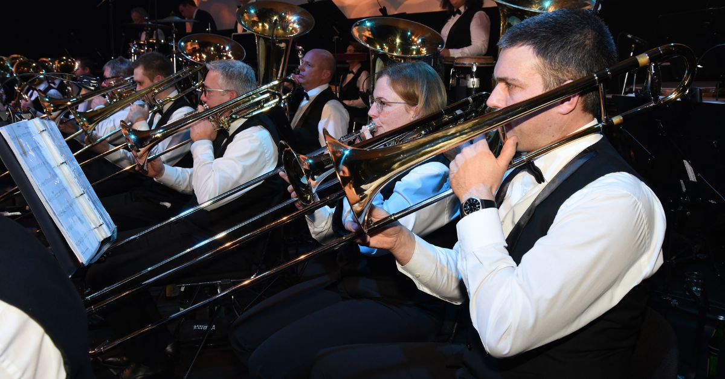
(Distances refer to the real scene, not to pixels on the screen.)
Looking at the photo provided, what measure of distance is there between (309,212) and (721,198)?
2.45m

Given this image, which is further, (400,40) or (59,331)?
(400,40)

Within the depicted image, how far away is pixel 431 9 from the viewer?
7219mm

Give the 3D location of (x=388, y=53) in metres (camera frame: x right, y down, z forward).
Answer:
(0.20, -1.06, 3.88)

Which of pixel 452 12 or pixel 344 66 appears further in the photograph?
pixel 344 66

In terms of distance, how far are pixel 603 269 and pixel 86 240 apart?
4.95 ft

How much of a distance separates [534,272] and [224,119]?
2.41 metres

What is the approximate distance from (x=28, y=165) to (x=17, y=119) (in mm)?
3097

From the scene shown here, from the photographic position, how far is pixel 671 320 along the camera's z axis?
3.29 meters

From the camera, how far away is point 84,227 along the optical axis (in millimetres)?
1624

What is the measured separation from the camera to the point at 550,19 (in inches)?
58.8

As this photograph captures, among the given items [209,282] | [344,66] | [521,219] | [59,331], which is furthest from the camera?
[344,66]

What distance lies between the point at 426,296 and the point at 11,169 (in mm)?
1495

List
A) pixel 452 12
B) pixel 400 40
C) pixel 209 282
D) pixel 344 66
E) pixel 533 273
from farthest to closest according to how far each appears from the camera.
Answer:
1. pixel 344 66
2. pixel 452 12
3. pixel 400 40
4. pixel 209 282
5. pixel 533 273

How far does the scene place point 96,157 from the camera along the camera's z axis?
10.9ft

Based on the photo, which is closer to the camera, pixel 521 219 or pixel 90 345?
pixel 521 219

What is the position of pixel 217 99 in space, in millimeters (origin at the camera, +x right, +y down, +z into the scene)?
(-988, -614, 3393)

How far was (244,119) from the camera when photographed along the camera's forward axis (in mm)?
3201

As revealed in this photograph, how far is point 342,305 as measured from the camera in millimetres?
2084

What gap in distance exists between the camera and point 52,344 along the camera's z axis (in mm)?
848

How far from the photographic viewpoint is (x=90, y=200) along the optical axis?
1.79 metres

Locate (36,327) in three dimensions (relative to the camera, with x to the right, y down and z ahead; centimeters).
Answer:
(-54, 23, 82)

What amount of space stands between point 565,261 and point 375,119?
144 cm
